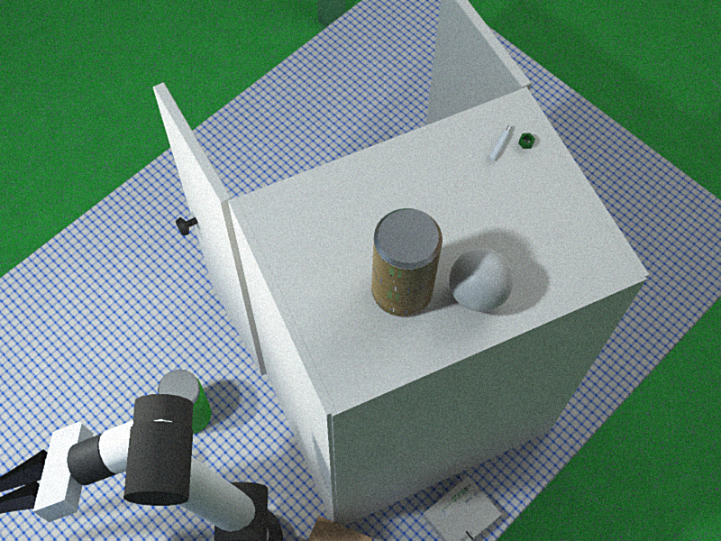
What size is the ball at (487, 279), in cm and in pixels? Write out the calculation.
Real size ≈ 6.5 cm
Opposite edges: (449, 279), (513, 279)
Size in pixels = 513 - 449 = 64 px
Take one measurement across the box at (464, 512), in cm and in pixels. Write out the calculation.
Real size ≈ 9.5 cm
Opposite edges: (438, 535), (485, 495)
Size in pixels = sqrt((485 - 438)^2 + (535 - 495)^2) = 62 px
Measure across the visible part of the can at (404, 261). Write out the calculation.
Real size ≈ 6.3 cm
Opposite edges: (372, 260), (437, 263)
Size in pixels = sqrt((437 - 372)^2 + (263 - 260)^2) = 65 px
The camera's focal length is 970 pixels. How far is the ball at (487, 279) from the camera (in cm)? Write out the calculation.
Distance = focal length * real size / size in pixels = 970 * 6.5 / 64 = 98.5 cm
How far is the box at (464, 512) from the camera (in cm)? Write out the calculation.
Distance = focal length * real size / size in pixels = 970 * 9.5 / 62 = 148.6 cm
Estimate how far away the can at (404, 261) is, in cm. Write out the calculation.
Distance = focal length * real size / size in pixels = 970 * 6.3 / 65 = 94.0 cm
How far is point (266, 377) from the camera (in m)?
1.58
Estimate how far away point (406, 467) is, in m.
1.32
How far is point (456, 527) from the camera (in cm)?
145.1
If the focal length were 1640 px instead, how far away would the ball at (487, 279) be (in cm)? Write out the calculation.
Distance = focal length * real size / size in pixels = 1640 * 6.5 / 64 = 166.6 cm
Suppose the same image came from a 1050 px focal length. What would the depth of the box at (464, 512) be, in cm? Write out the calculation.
Distance = focal length * real size / size in pixels = 1050 * 9.5 / 62 = 160.9 cm
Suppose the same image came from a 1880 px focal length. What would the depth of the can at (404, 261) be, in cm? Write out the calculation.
Distance = focal length * real size / size in pixels = 1880 * 6.3 / 65 = 182.2 cm
